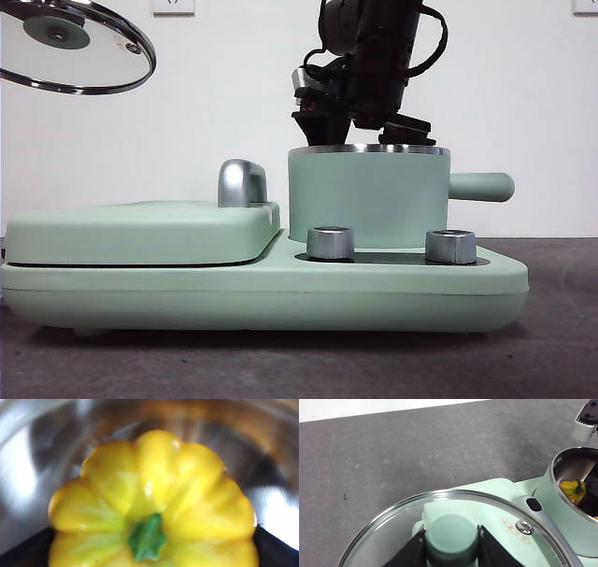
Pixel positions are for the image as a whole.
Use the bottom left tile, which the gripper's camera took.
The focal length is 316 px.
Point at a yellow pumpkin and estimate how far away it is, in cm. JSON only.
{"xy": [153, 526], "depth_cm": 10.2}
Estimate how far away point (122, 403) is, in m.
0.143
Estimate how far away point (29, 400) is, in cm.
11.9
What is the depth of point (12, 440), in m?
0.133
